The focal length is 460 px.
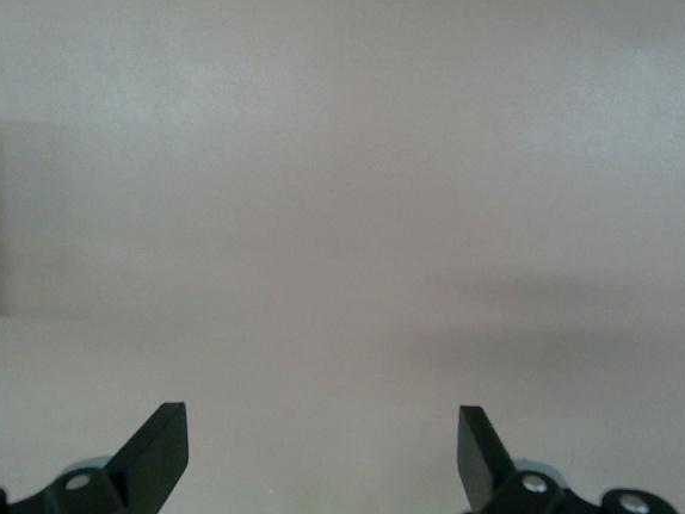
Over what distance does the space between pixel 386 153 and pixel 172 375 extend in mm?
406

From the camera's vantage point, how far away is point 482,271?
58.0 cm

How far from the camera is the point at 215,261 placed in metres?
0.594

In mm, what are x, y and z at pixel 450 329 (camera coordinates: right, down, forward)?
(140, 94, 597)

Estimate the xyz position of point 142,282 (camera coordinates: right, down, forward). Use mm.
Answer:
(-258, 32, 605)

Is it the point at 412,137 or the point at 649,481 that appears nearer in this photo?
the point at 412,137

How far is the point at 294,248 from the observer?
0.586 m

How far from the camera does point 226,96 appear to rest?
0.553 m

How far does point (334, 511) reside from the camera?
658 mm

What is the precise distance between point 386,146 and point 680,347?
467 mm

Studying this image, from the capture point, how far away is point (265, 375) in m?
0.622

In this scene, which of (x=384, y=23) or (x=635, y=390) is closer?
(x=384, y=23)

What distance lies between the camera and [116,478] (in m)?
0.117

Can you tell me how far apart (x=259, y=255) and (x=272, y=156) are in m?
0.125

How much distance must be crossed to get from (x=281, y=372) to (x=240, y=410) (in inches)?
3.16

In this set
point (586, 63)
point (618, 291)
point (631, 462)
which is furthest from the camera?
point (631, 462)

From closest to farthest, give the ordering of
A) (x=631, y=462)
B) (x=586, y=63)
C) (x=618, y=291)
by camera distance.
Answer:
(x=586, y=63) < (x=618, y=291) < (x=631, y=462)

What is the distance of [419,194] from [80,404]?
538 mm

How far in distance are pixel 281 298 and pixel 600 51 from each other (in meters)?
0.488

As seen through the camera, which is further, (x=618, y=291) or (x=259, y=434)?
(x=259, y=434)

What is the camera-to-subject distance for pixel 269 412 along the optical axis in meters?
0.632

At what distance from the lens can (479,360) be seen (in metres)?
0.604

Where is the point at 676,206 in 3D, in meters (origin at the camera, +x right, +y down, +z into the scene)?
(0.414, -0.062, 0.552)
